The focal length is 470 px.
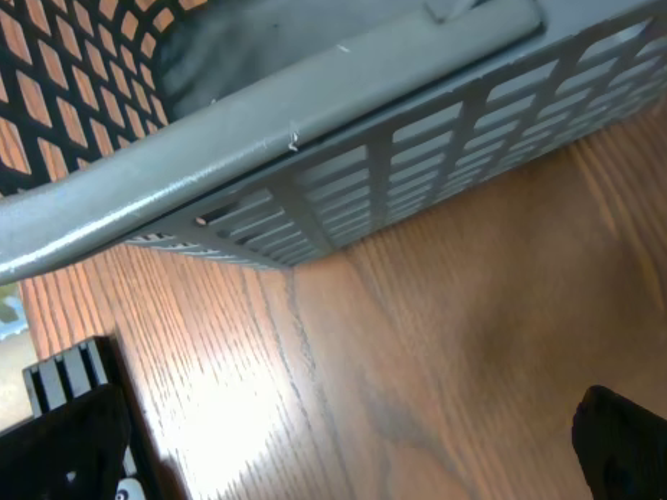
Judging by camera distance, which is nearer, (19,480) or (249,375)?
(19,480)

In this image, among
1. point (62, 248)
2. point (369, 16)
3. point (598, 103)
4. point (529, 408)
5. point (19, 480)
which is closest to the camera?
point (19, 480)

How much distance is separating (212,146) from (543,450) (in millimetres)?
328

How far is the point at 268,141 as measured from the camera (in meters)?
0.10

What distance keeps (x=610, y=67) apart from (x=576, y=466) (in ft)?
0.88

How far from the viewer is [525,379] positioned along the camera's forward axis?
0.34 metres

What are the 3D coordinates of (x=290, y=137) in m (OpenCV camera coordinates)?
(-0.009, -0.023, 0.096)

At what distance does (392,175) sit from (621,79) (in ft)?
0.39

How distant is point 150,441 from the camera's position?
1.155 feet

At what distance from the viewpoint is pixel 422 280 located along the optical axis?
14.09 inches

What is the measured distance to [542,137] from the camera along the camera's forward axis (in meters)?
0.27

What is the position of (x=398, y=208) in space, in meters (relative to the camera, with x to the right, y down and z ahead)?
(0.040, -0.026, 0.285)

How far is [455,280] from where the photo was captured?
0.35 m

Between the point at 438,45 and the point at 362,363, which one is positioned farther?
the point at 362,363

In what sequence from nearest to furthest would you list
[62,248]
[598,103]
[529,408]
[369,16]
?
[62,248]
[598,103]
[529,408]
[369,16]

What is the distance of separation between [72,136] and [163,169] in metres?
0.17

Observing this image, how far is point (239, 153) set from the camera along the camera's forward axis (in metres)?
0.10

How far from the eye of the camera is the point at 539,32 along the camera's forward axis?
0.10 m

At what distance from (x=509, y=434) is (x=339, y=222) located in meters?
0.20

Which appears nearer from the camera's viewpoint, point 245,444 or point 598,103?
point 598,103

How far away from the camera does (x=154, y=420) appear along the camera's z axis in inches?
13.98

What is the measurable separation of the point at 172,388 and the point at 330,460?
0.13 meters

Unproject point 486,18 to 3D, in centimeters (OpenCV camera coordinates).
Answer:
(3.2, -4.9, 9.8)
